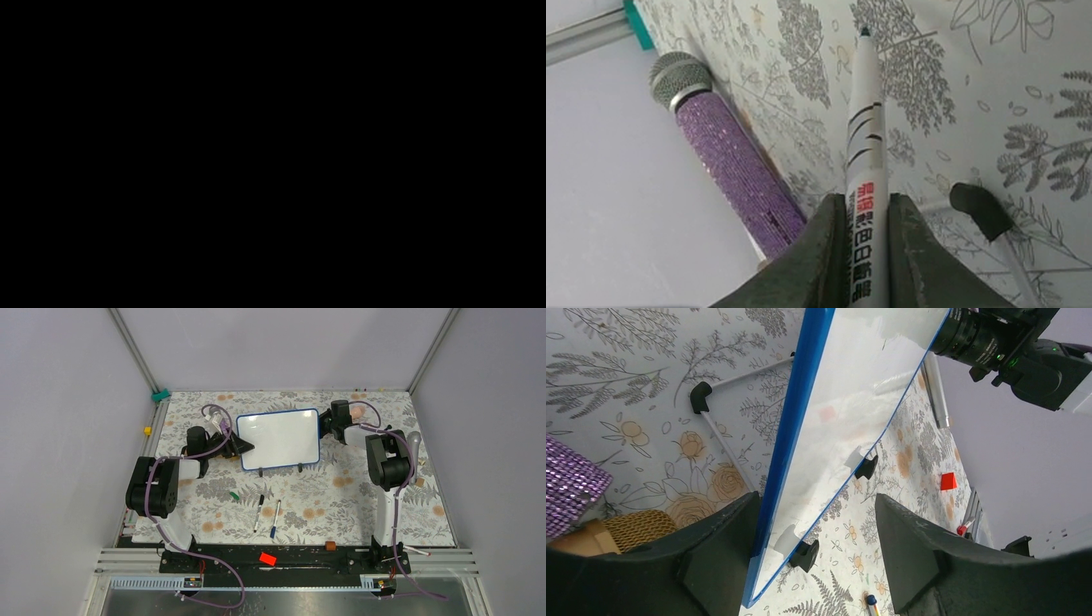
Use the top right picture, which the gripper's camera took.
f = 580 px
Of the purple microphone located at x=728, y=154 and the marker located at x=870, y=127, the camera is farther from the purple microphone.
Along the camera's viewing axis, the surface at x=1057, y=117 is 14.9 cm out.
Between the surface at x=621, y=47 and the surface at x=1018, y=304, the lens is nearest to the surface at x=1018, y=304.
